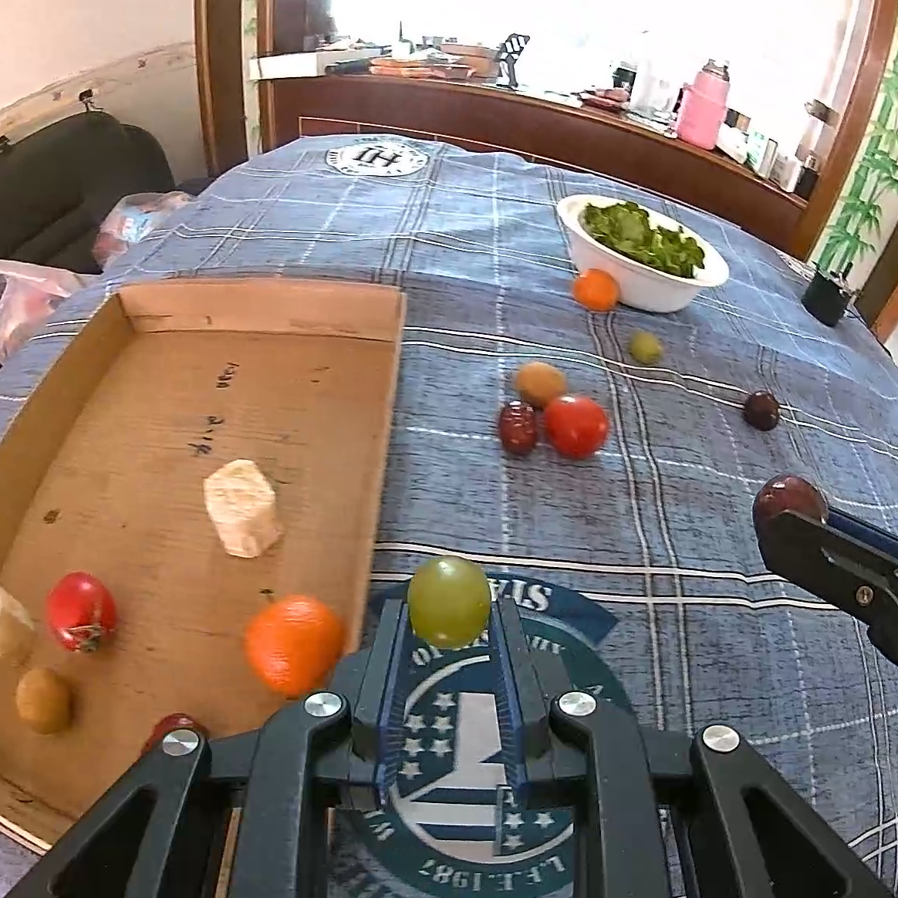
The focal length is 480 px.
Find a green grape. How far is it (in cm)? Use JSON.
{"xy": [449, 612], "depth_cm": 11.4}
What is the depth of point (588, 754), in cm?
6.7
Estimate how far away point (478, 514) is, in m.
0.220
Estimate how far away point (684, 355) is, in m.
0.316
